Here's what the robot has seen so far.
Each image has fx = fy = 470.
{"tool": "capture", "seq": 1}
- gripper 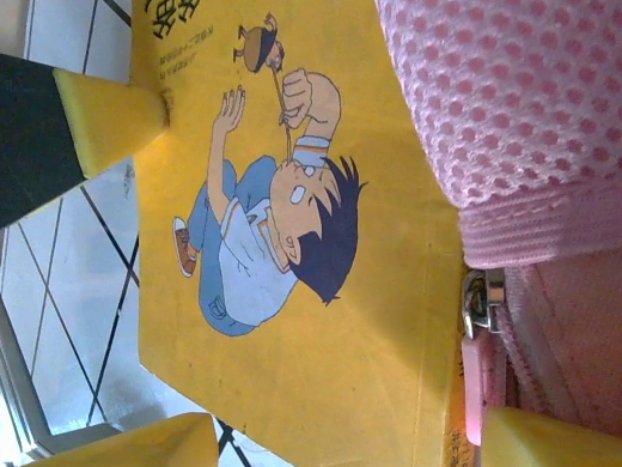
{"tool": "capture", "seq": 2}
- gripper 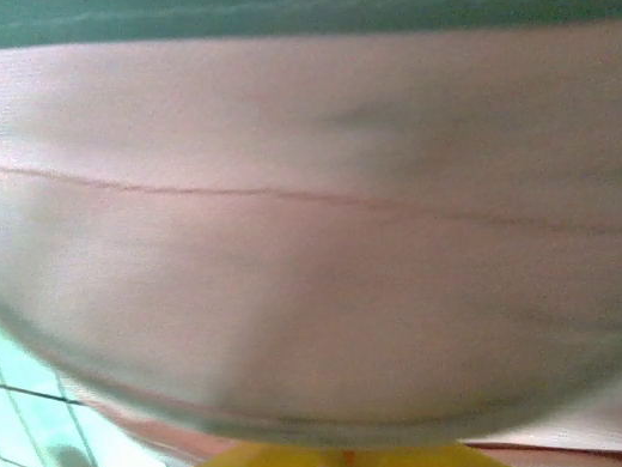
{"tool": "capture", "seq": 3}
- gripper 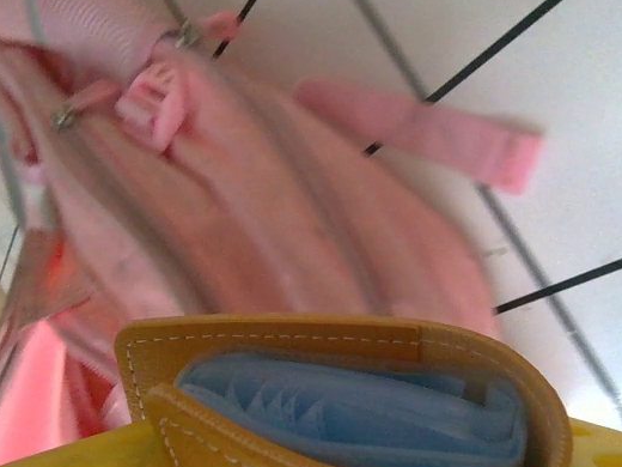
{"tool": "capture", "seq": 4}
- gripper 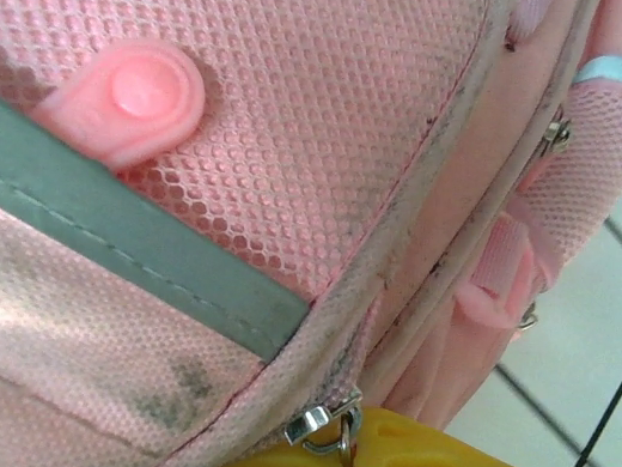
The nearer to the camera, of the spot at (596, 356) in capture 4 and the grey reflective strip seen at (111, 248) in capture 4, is the grey reflective strip seen at (111, 248) in capture 4.
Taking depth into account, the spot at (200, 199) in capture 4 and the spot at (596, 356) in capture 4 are 9 inches apart.
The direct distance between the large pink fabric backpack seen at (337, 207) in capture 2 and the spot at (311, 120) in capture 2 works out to 1 inch.
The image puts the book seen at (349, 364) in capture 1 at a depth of 5 inches.
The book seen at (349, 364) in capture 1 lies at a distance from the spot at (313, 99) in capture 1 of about 3 inches.
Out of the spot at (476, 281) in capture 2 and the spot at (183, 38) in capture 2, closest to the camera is the spot at (476, 281) in capture 2.
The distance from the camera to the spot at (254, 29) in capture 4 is 3 inches.
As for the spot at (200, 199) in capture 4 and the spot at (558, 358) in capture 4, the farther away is the spot at (558, 358) in capture 4.
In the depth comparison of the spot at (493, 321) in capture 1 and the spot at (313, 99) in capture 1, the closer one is the spot at (493, 321) in capture 1.
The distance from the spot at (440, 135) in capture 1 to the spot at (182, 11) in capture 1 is 5 inches.
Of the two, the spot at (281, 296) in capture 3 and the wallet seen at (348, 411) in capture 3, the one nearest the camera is the wallet seen at (348, 411) in capture 3.
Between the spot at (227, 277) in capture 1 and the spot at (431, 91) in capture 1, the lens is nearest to the spot at (431, 91) in capture 1.
